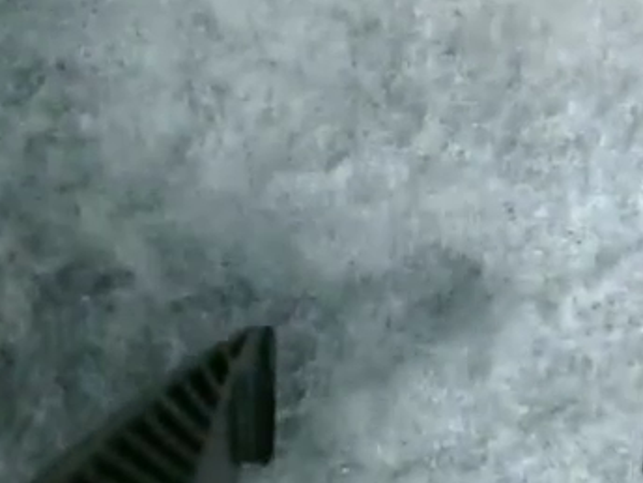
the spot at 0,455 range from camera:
15.7 cm
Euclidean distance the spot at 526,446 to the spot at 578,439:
1.0 cm
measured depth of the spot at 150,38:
17.8 cm
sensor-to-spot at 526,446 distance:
15.7 cm
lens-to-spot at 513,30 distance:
17.7 cm
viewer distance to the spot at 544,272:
16.5 cm
